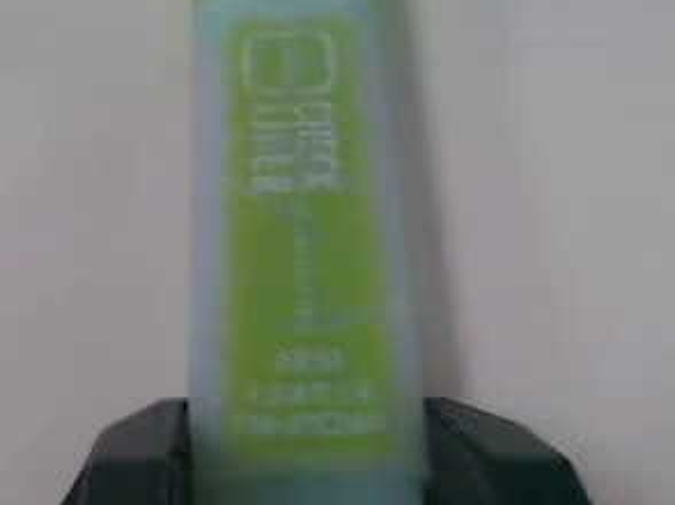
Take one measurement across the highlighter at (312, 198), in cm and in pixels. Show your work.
Real span ≈ 2.2 cm
Endpoints: (193, 204), (395, 194)
Span in the image = sqrt((395 - 193)^2 + (204 - 194)^2) = 202 px
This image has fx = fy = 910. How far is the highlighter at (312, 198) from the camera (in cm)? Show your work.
Depth = focal length * real span / span in the image = 910 * 2.2 / 202 = 9.9 cm
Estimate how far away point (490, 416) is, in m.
0.085
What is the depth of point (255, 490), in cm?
8.5
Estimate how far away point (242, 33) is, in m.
0.111
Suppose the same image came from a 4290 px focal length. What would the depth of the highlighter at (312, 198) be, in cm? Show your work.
Depth = focal length * real span / span in the image = 4290 * 2.2 / 202 = 46.7 cm
